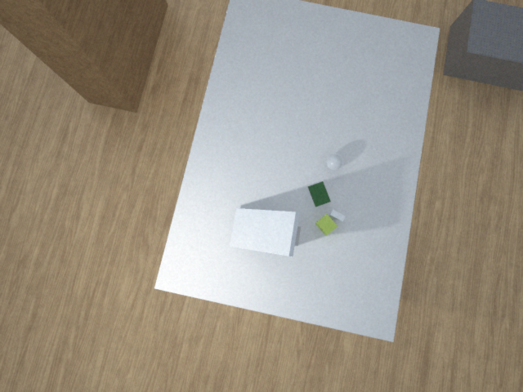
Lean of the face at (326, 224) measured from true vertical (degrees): 89
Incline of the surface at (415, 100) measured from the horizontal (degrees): 0
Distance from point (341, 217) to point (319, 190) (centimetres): 11.7
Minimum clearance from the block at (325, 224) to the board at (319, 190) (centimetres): 3.5
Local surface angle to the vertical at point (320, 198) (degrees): 84
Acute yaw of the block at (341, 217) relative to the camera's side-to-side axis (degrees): 28
